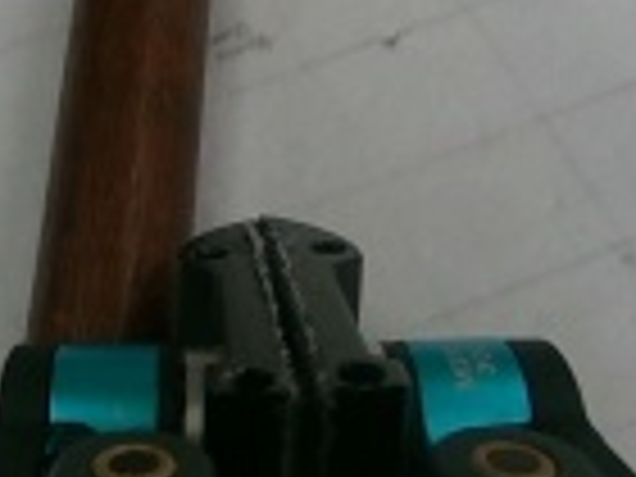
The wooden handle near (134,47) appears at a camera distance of 10.2 cm.
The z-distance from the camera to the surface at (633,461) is 11.1 cm.
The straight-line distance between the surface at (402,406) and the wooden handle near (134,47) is 4.9 cm.
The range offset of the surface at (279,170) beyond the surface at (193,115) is 2.1 cm.
